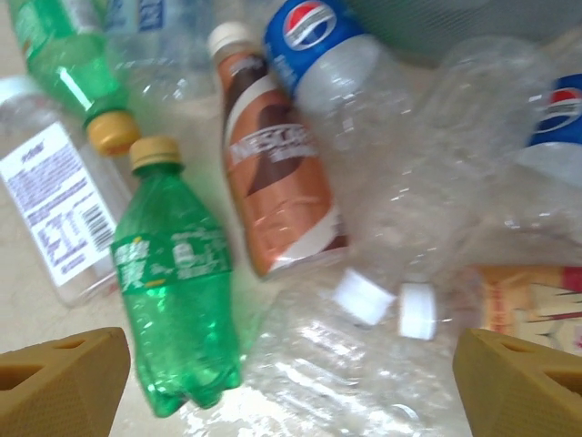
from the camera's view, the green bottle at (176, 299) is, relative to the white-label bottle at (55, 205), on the right.
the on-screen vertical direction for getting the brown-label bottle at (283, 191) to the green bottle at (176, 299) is down
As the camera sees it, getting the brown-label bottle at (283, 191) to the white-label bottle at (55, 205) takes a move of 6 inches left, 0 inches down and 2 inches forward.
